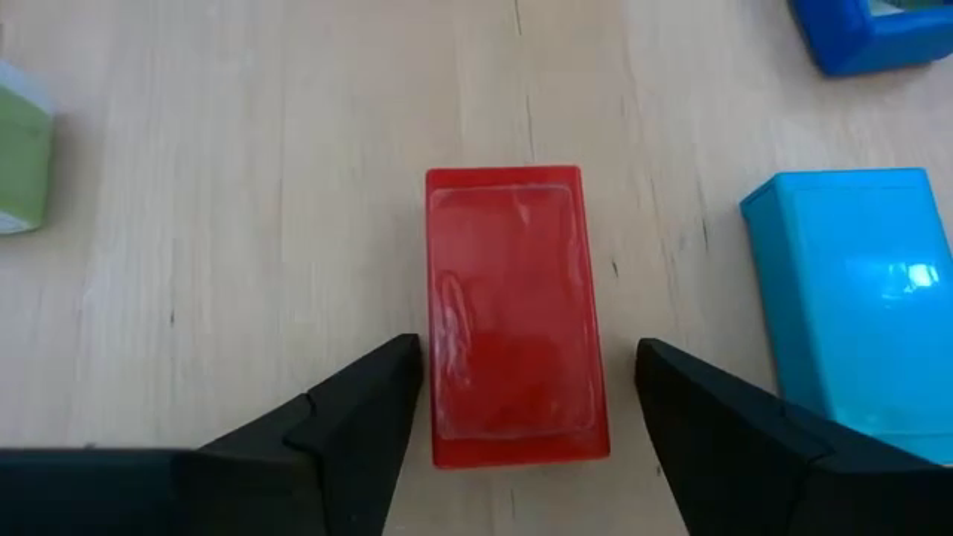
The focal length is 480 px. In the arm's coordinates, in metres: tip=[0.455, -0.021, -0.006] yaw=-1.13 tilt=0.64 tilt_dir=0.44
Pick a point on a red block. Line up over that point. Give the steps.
Red block: pixel (517, 392)
Going straight down, the gripper lands at: (525, 356)
Offset right in the image ≈ -0.003 m
Offset up in the image ≈ -0.009 m
Image right, in the arm's axes = (cos(yaw), sin(yaw)) = (cos(-1.13), sin(-1.13)) = (0.427, -0.904)
Image up, in the arm's axes = (-sin(yaw), cos(yaw)) = (0.904, 0.427)
Move = offset right · image right + offset up · image up = -0.003 · (0.427, -0.904) + (-0.009) · (0.904, 0.427) = (-0.009, -0.001) m
Goal = tip + move = (0.455, -0.021) + (-0.009, -0.001) = (0.446, -0.022) m
Distance to move = √((-0.009)² + (-0.001)²) = 0.009 m
Lined up before the move (within 0.02 m)? 0.009 < 0.02, so yes
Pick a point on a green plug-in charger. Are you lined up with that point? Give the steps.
Green plug-in charger: pixel (24, 101)
Going straight down, the gripper lands at: (525, 356)
Offset right in the image ≈ -0.117 m
Offset up in the image ≈ 0.057 m
Image right, in the arm's axes = (cos(yaw), sin(yaw)) = (cos(-1.13), sin(-1.13)) = (0.427, -0.904)
Image up, in the arm's axes = (-sin(yaw), cos(yaw)) = (0.904, 0.427)
Move = offset right · image right + offset up · image up = -0.117 · (0.427, -0.904) + 0.057 · (0.904, 0.427) = (0.002, 0.130) m
Goal = tip + move = (0.455, -0.021) + (0.002, 0.130) = (0.457, 0.109) m
Distance to move = √(0.002² + 0.130²) = 0.130 m
Lined up (within 0.02 m)? 0.130 ≥ 0.02, so no
